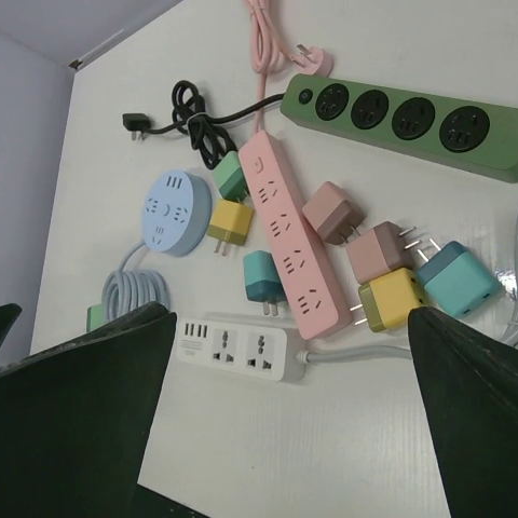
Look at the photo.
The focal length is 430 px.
1. Shifting the round blue socket hub at (176, 215) which way, left or right in the camera view, would widen the horizontal gap between it and the teal plug at (457, 281)?
left
2. Someone says the round blue socket hub at (176, 215) is farther from the camera than the teal plug at (457, 281). Are they right?
yes
3. Tap the teal plug at (457, 281) on its side nearest the white power strip at (258, 351). Does it scoot right or left as the camera sees it?
right
4. If the round blue socket hub at (176, 215) and the teal plug at (457, 281) were slid sideways until both sat on one line of sight from the camera, which would block the view of the other, the teal plug at (457, 281) or the round blue socket hub at (176, 215)?
the teal plug
